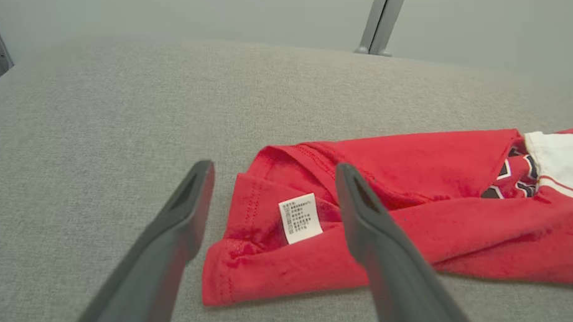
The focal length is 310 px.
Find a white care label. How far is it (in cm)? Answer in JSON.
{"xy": [297, 208], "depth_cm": 20.1}
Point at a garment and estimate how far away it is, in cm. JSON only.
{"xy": [570, 230], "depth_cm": 21.0}
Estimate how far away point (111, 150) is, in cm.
26.3
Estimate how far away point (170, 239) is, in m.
0.076
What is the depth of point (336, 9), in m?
0.763
